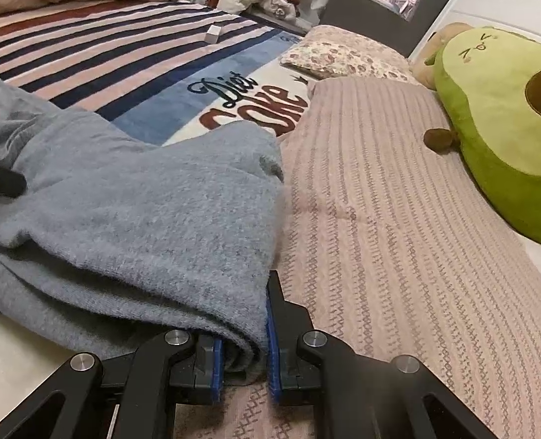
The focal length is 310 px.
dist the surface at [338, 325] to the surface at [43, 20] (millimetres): 785
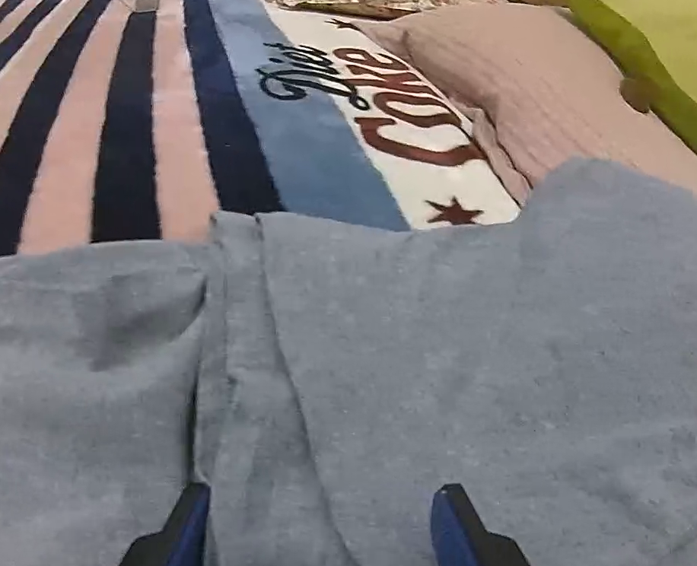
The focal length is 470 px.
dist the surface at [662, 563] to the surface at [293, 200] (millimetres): 225
